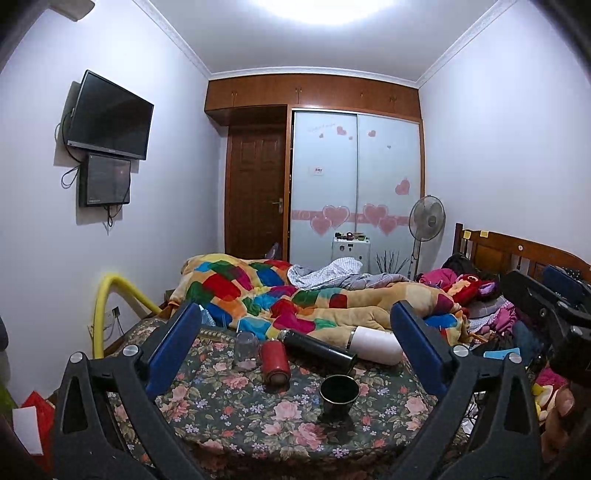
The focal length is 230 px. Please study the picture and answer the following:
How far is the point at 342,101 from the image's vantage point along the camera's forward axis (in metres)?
2.130

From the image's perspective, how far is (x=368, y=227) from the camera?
2.339m

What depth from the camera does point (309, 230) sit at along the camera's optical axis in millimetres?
2396

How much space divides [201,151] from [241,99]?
762 millimetres

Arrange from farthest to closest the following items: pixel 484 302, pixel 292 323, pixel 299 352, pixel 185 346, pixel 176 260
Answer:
1. pixel 176 260
2. pixel 484 302
3. pixel 292 323
4. pixel 299 352
5. pixel 185 346

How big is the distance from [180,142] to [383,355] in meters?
2.251

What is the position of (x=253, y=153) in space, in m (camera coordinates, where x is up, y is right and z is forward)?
(1.144, -0.574, 2.890)

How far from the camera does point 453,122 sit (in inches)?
58.54

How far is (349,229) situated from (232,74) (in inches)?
89.98

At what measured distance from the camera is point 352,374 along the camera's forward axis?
458mm

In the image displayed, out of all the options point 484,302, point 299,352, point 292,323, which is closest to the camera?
point 299,352

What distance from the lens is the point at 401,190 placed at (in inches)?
88.86

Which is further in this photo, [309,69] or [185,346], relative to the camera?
[309,69]

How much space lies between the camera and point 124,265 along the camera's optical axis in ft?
3.976

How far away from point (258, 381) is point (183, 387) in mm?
187

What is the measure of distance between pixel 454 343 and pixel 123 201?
187.0 centimetres

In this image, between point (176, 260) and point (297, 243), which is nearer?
point (176, 260)

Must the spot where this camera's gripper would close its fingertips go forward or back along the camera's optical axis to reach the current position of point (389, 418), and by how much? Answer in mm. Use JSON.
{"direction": "forward", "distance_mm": 182}

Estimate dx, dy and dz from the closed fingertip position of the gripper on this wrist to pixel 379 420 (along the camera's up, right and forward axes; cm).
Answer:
(-31.9, 16.2, 18.3)

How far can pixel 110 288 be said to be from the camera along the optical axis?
104.8cm

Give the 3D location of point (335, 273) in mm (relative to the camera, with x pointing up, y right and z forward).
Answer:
(-193, 216, 1223)

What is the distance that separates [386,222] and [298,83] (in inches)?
72.60

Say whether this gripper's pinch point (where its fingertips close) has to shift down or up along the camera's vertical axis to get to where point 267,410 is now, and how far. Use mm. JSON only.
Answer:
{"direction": "down", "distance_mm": 307}

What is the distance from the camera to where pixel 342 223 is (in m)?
2.360

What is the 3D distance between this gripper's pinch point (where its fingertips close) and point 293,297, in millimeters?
958

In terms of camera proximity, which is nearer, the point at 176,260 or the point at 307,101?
the point at 176,260

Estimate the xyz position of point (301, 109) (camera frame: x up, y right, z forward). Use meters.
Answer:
(1.380, 0.059, 2.172)
